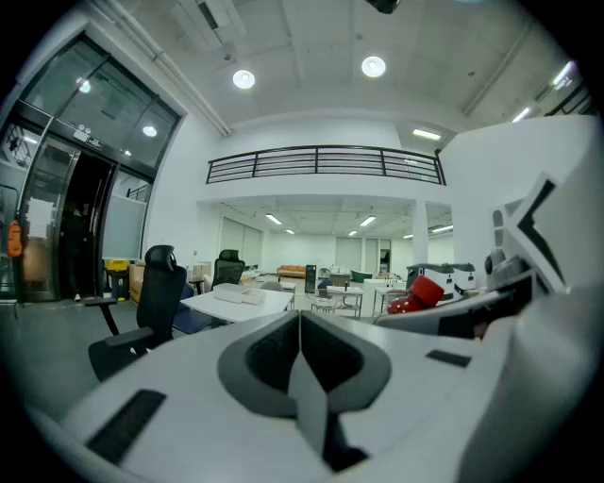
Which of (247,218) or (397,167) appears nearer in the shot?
(397,167)

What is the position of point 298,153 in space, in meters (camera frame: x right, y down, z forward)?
(-0.034, -2.049, 2.979)

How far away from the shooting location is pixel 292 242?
687.1cm

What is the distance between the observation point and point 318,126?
307.6 cm

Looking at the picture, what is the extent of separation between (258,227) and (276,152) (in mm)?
3990

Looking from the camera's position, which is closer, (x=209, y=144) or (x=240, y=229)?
(x=209, y=144)

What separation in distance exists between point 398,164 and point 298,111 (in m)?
2.79

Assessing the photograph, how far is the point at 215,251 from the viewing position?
404.8 centimetres

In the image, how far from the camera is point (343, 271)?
19.523 ft

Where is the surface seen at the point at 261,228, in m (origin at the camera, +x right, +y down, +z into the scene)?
(-1.860, -0.638, 6.774)

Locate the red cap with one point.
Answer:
[426, 291]

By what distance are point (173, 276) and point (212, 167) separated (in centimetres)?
394.3

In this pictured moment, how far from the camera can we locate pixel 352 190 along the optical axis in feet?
8.33

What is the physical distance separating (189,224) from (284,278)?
15.893 ft

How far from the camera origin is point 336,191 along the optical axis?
259.4 cm

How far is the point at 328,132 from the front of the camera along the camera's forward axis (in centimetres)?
301.9

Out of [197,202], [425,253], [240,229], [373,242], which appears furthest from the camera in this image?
[373,242]

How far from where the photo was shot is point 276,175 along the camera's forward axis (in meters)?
2.82
